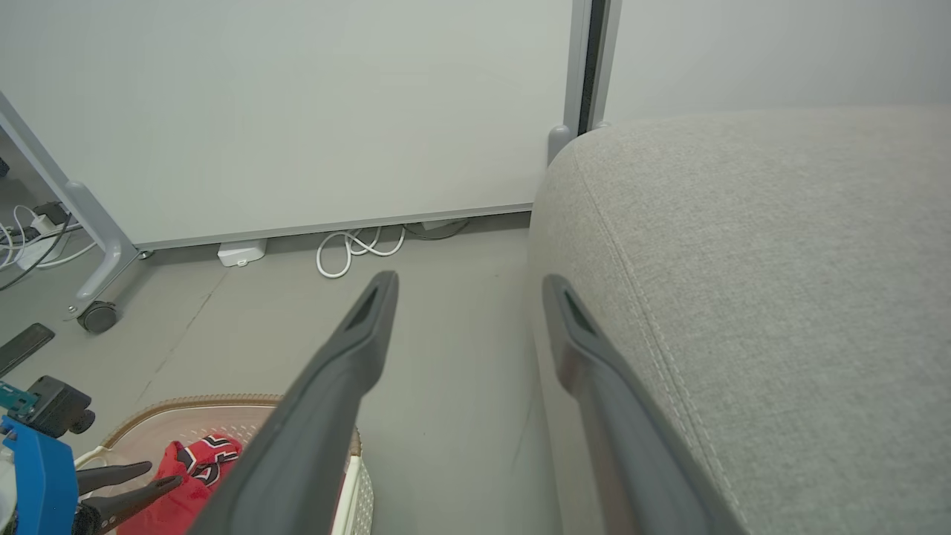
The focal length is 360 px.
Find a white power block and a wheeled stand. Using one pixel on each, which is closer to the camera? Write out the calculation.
White power block: at (241, 253), depth ≈ 80.2 cm
Wheeled stand: at (96, 316), depth ≈ 67.1 cm
Comparison: 67.1 < 80.2
Closer: wheeled stand
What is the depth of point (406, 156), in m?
0.676
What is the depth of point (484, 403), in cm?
52.5
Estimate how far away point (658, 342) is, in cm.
19.6
